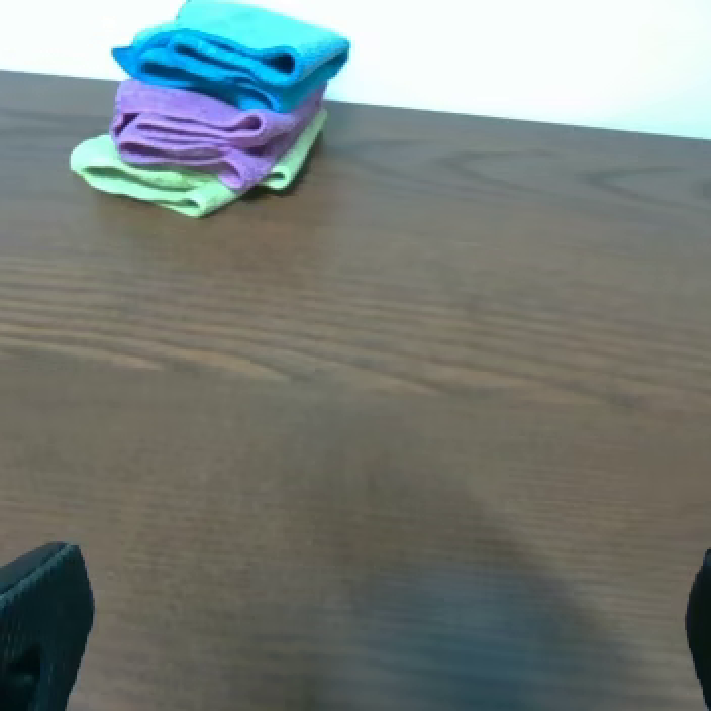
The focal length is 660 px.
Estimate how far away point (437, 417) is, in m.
0.315
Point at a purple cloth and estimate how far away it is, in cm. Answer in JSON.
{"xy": [174, 128], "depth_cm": 41.0}
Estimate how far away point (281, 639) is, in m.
0.231
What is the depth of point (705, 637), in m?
0.091
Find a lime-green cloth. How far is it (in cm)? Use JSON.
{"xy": [180, 188], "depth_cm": 42.2}
